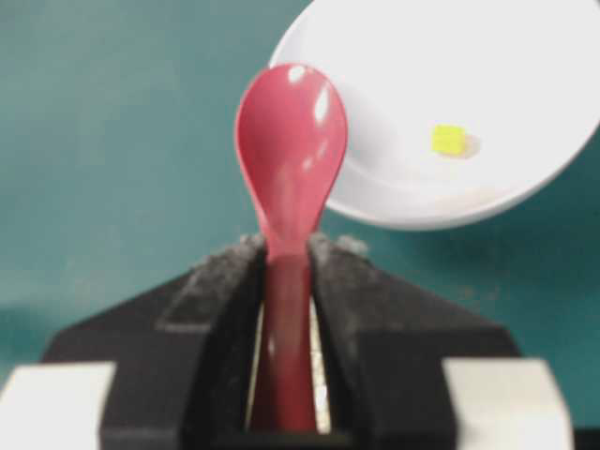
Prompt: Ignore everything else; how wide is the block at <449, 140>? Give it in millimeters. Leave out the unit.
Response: 17

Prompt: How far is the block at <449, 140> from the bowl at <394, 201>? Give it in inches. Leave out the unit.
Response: 1.6

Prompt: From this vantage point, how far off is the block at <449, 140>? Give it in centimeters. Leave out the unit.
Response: 29.8

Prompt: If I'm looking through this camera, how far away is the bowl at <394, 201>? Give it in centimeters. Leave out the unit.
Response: 29.4

